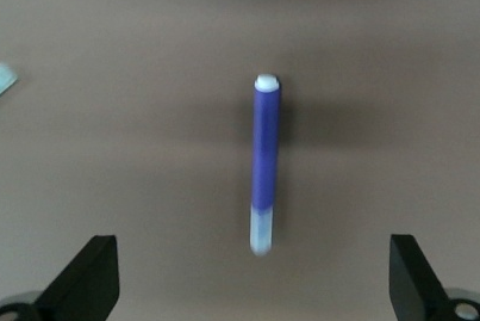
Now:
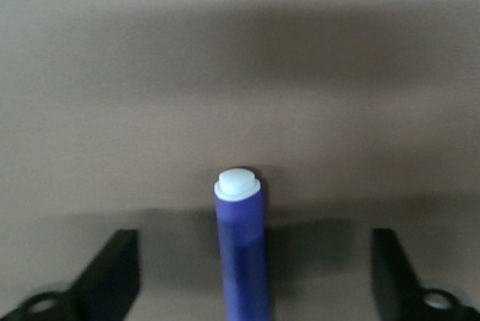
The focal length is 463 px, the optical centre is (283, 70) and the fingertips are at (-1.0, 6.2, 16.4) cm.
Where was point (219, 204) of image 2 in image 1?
[257, 93]
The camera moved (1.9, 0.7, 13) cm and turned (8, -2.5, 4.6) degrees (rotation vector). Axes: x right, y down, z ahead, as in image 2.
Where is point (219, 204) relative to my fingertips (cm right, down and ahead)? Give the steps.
Same point in image 1: (257, 93)
Lens distortion: small
Without the rotation = (257, 93) rotated by (-8, 2.5, -4.6) degrees = (282, 160)
Parallax in x = 282 - 219 = 63 px
Pixels from centre = 282 - 283 = -1 px
Depth = (focal length * move right - pixels from centre * move ahead) / parallax = (463 * 1.9 - (-1) * 13) / 63 = (879.7 - (-13)) / 63 = 892.7 / 63 = 14.2 cm
Right of the camera = (x - centre x) * depth / focal length = (219 - 283) * 14.2 / 463 = -2.0 cm
Down from the camera = (y - centre y) * depth / focal length = (204 - 70) * 14.2 / 463 = 4.1 cm
From the fingertips = (right, down, depth) - fingertips = (-2.0, 4.1, 14.2) - (-1.0, 6.2, 16.4) = (-1.0, -2.1, -2.2) cm
Between the fingers? no
